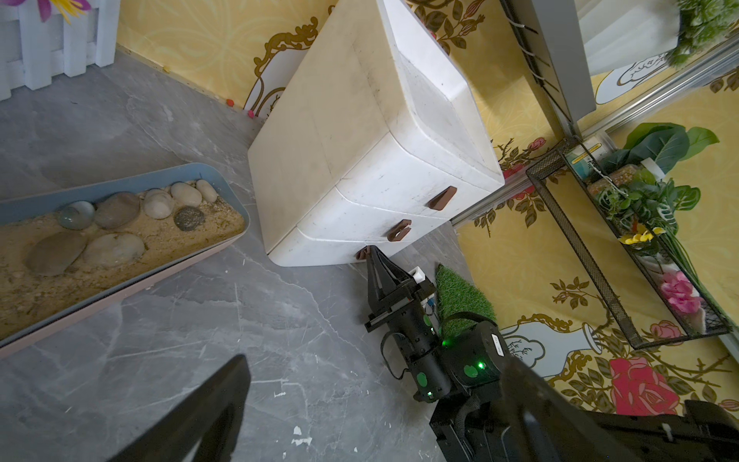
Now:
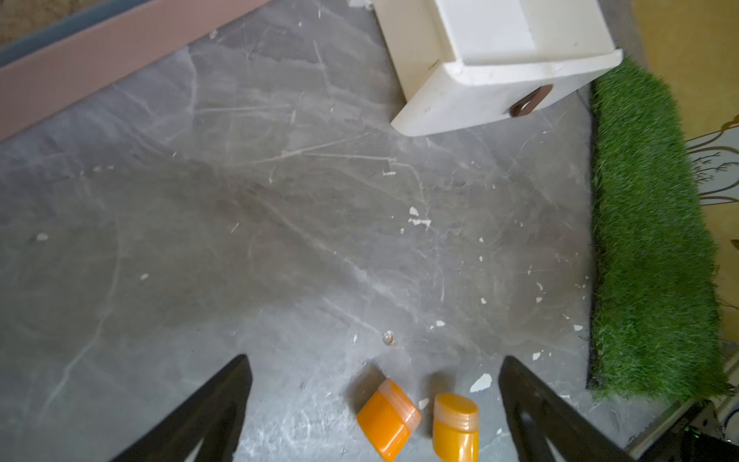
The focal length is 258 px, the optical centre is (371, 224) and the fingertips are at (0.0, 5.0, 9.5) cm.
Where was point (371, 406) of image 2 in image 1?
out of view
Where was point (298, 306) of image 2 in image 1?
out of view
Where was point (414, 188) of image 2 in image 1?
[300, 405]
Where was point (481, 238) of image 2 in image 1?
[356, 448]
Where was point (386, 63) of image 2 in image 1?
[291, 295]
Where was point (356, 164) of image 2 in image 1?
[252, 390]
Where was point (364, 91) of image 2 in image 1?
[269, 320]
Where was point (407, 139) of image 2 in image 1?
[299, 358]
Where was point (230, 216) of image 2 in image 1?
out of view
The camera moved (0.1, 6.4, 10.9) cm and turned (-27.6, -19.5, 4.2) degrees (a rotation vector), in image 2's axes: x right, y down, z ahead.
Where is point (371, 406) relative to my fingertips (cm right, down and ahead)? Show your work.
In image 1: out of view, so can't triangulate
Depth by eye ≈ 17.6 cm
Right of the camera ≈ 0.0 cm
Down from the camera ≈ 11.6 cm
From the fingertips = (right, down, depth) − fingertips = (0.0, 11.6, 17.6) − (0.0, 5.0, 9.5) = (0.0, 6.6, 8.1) cm
Between the fingers? no
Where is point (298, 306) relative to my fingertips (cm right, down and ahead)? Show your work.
In image 1: out of view, so can't triangulate
Depth by eye ≈ 18.4 cm
Right of the camera ≈ -5.2 cm
Down from the camera ≈ 5.5 cm
From the fingertips = (right, down, depth) − fingertips = (-5.2, 5.5, 18.4) − (0.0, 5.0, 9.5) = (-5.2, 0.5, 8.9) cm
Between the fingers? no
